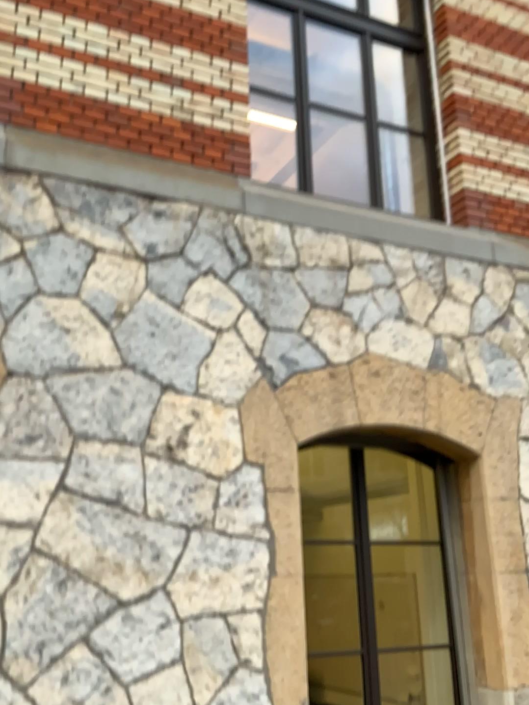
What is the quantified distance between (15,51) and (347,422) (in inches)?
111

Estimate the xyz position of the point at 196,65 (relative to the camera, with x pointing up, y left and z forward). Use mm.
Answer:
(1784, 424, 4878)

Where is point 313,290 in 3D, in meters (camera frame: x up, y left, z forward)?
(0.37, -0.30, 4.72)

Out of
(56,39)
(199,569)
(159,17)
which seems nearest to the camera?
(199,569)

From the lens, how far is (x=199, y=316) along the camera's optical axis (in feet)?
14.2

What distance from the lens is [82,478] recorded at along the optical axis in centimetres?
379

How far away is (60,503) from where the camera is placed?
371 cm

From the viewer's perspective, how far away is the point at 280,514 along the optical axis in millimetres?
4211

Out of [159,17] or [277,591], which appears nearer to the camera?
[277,591]

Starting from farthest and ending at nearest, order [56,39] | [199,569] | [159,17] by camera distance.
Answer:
[159,17] → [56,39] → [199,569]

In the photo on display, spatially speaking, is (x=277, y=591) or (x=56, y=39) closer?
(x=277, y=591)

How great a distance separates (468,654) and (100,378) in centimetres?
284

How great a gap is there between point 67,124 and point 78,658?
2778 millimetres

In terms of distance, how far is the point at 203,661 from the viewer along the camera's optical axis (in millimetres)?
3831

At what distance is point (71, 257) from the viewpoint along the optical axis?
4053mm

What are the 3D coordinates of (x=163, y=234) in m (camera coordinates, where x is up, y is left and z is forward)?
(0.65, 0.56, 4.33)

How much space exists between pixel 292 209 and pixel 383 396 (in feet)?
4.17

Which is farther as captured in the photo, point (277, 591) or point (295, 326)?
point (295, 326)

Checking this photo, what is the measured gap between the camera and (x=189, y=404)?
4.15m

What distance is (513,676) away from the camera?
460 cm

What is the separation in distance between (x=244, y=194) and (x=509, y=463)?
7.70 ft

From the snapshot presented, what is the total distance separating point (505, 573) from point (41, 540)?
2.75m

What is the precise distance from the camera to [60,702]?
349 centimetres
